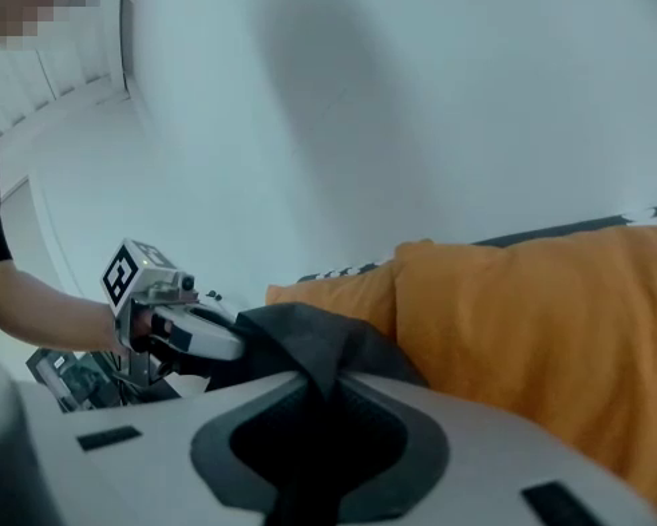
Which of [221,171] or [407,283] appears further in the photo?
[221,171]

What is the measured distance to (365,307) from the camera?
0.246m

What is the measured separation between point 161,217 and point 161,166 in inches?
14.86

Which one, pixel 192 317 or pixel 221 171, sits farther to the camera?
pixel 221 171

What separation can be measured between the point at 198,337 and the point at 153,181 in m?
1.519

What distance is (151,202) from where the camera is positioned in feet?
3.426

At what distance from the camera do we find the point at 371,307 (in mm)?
240

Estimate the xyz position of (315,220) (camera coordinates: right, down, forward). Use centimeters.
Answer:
(-3.6, -11.6, 54.1)

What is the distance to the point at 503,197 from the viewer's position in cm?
27.4

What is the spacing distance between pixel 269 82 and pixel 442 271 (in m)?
0.578

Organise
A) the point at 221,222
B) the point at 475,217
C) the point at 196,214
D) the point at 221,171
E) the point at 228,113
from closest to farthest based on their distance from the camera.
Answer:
the point at 475,217 < the point at 228,113 < the point at 221,171 < the point at 221,222 < the point at 196,214

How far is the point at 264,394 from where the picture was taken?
7.4 cm

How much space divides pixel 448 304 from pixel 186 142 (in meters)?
1.169

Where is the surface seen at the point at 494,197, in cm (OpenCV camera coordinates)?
(28.3, -11.3, 28.4)

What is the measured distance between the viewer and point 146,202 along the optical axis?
1.026m

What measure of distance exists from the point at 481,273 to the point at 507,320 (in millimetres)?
43

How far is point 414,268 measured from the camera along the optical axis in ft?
0.610

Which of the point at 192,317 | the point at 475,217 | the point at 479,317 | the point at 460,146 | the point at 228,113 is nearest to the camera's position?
the point at 479,317

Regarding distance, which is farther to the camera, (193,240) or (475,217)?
(193,240)

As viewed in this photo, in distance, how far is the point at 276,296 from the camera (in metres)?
0.540

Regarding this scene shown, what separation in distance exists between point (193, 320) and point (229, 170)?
667mm

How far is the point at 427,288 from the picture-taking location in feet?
0.543

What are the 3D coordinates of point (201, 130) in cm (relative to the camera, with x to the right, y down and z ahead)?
(-50.9, -54.2, 65.4)
